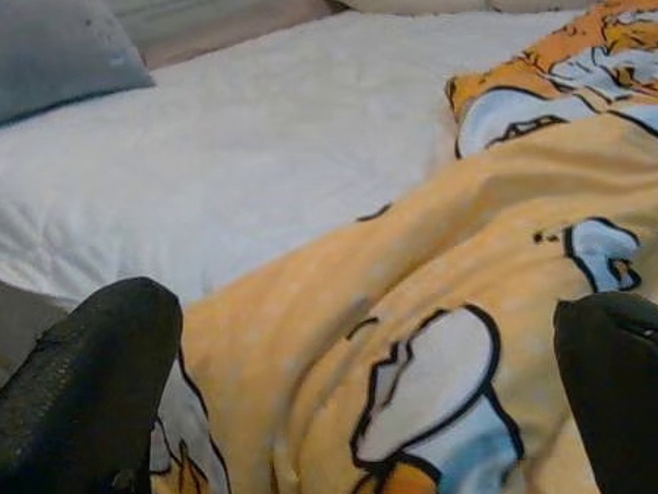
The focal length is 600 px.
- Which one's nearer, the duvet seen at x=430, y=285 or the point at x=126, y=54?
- the duvet seen at x=430, y=285
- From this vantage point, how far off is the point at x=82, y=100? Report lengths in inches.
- 40.0 inches
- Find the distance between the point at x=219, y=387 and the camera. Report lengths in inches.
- 16.9 inches
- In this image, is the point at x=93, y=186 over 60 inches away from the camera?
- nope
